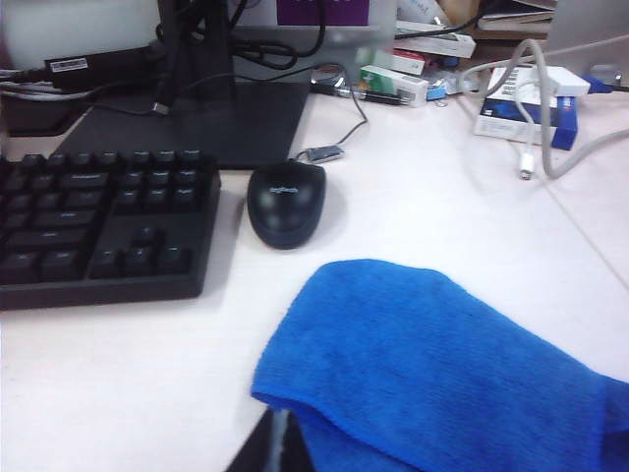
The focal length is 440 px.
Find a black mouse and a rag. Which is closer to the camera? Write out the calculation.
Black mouse: at (286, 202), depth ≈ 31.9 cm
Rag: at (442, 365), depth ≈ 22.0 cm
Depths: 22.0 < 31.9
Closer: rag
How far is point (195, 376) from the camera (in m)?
0.240
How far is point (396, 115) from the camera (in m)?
0.517
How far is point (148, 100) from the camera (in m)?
0.517
